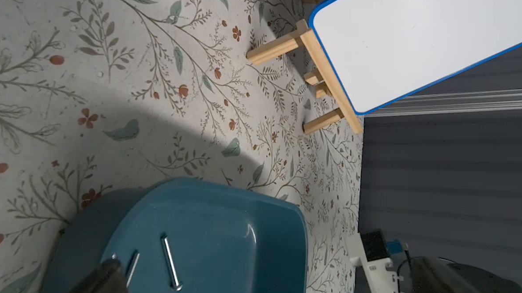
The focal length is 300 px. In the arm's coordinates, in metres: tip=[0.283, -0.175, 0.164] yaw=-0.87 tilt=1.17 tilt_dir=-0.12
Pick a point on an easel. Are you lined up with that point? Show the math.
Easel: at (303, 36)
Where the gripper would land if it went straight down: (103, 241)
Error right in the picture ≈ 0.186 m
Error up in the picture ≈ 0.160 m
Picture right, in the arm's axes = (cos(yaw), sin(yaw)) = (cos(-0.87), sin(-0.87)) = (0.645, -0.764)
Picture up, in the arm's axes = (-sin(yaw), cos(yaw)) = (0.764, 0.645)
Move = error right × picture right + error up × picture up = 0.186 × (0.645, -0.764) + 0.160 × (0.764, 0.645) = (0.242, -0.039) m
New position = tip + move = (0.283, -0.175) + (0.242, -0.039) = (0.525, -0.214) m
Length of the move = √(0.242² + (-0.039)²) = 0.245 m
Lined up (within 0.02 m)? 0.245 ≥ 0.02, so no
